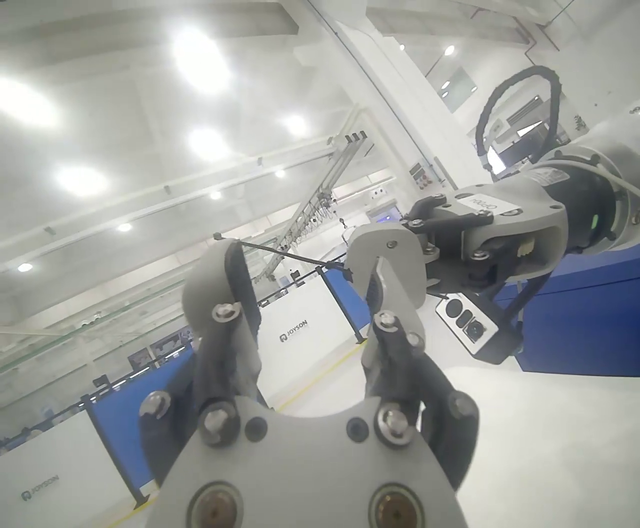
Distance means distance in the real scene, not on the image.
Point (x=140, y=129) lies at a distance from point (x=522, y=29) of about 8.497 m.
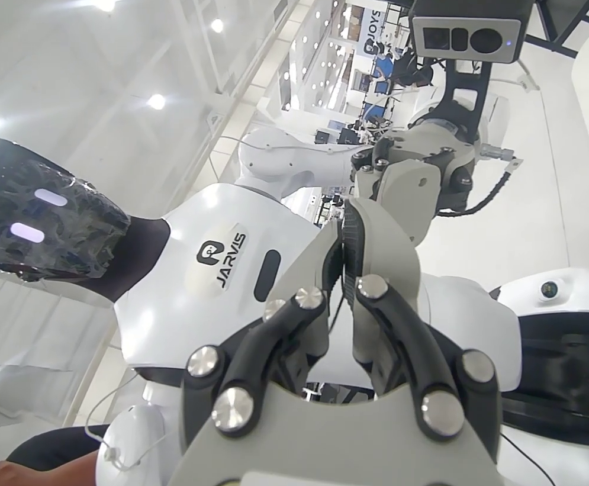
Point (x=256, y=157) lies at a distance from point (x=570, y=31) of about 1.073 m.
